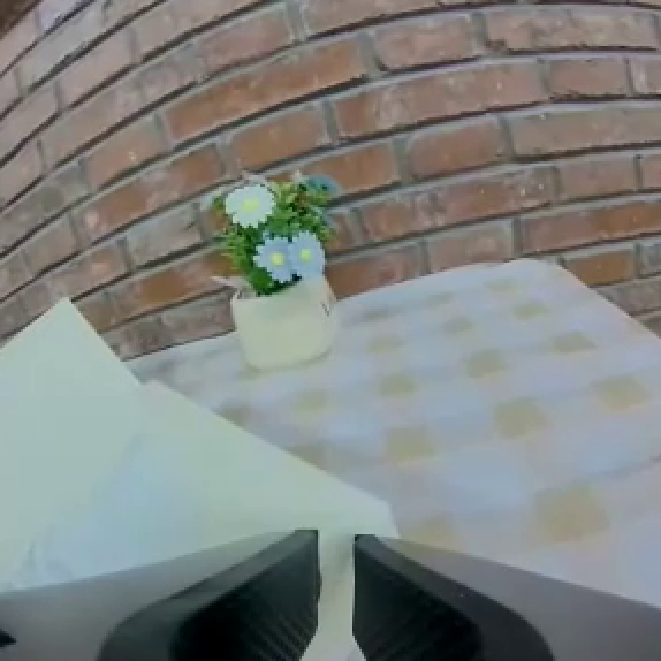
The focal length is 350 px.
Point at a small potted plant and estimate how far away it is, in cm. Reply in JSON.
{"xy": [275, 233], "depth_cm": 28.3}
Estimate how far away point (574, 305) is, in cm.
29.3
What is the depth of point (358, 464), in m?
0.220
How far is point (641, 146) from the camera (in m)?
0.315
